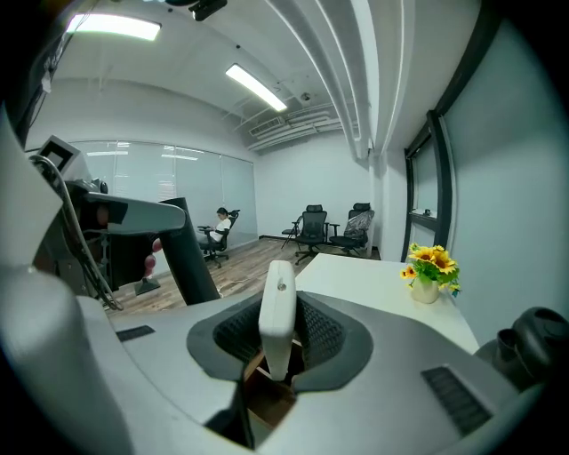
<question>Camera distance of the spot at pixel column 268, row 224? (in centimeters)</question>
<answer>400.3 cm</answer>
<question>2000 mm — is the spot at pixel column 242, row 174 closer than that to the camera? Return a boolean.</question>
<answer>false</answer>
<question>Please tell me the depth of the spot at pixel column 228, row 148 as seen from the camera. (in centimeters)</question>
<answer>305.5 cm</answer>
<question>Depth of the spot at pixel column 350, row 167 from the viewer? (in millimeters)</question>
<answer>2665 mm</answer>
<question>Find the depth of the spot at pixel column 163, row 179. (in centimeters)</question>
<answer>192.5 cm</answer>
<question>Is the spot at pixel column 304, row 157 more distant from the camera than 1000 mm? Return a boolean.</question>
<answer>true</answer>
